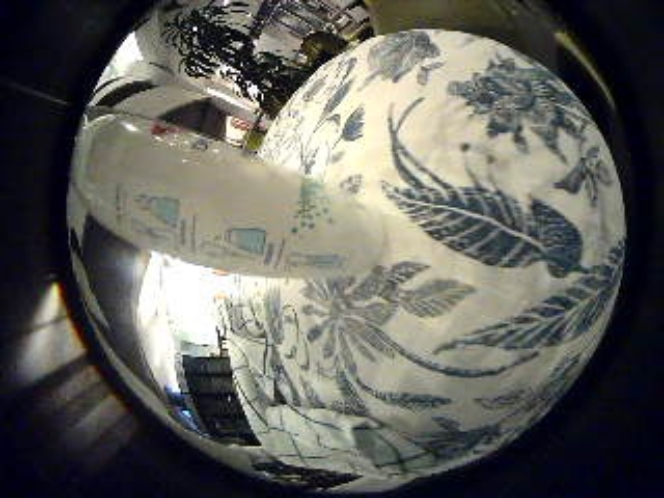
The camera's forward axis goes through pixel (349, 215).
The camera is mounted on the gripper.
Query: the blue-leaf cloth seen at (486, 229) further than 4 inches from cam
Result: no
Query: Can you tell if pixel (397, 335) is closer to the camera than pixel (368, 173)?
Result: yes
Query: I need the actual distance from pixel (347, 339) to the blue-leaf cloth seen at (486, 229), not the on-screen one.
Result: about 4.2 inches
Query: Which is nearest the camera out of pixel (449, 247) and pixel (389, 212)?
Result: pixel (449, 247)
